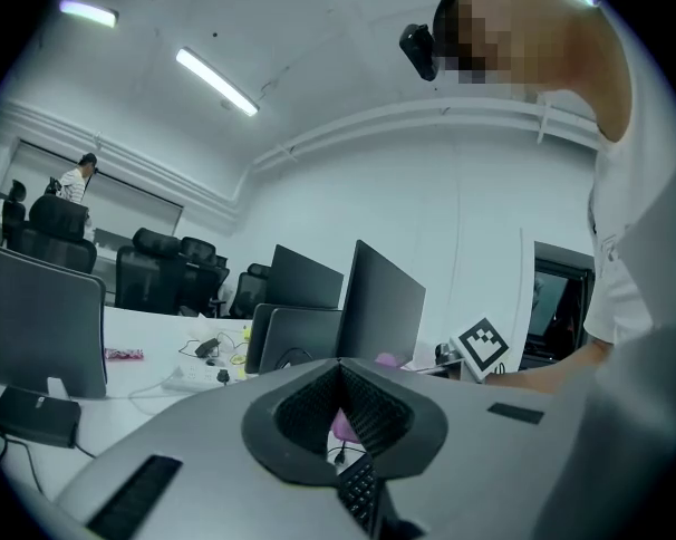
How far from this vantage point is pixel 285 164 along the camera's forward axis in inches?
113.97

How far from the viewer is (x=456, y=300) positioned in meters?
1.082

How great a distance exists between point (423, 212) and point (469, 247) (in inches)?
19.47

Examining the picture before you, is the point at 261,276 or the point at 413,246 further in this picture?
the point at 261,276

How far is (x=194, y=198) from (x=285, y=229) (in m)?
1.906

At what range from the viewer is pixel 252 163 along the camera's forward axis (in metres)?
2.575

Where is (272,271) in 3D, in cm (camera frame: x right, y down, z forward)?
(-24.1, 0.5, 60.1)

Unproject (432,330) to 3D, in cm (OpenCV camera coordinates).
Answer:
(70.8, 45.3, 112.1)

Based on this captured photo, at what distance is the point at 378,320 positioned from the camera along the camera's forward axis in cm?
42.9

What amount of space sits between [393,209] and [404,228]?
0.242m

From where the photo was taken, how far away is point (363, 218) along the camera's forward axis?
1.688 m

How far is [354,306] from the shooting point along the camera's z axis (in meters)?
0.344

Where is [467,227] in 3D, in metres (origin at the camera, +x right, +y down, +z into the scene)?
(1.043, -0.356, 1.145)

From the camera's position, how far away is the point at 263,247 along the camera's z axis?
2492 mm

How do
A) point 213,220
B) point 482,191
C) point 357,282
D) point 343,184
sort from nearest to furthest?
point 357,282
point 482,191
point 343,184
point 213,220

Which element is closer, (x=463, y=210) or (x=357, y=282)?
(x=357, y=282)

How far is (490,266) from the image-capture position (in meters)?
1.000

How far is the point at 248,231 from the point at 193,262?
198.8 centimetres

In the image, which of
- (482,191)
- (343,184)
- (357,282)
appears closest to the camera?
(357,282)

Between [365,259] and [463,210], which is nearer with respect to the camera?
[365,259]

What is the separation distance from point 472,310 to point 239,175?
4.091 m

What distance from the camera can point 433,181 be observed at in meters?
1.379

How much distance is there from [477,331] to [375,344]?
11.64 inches
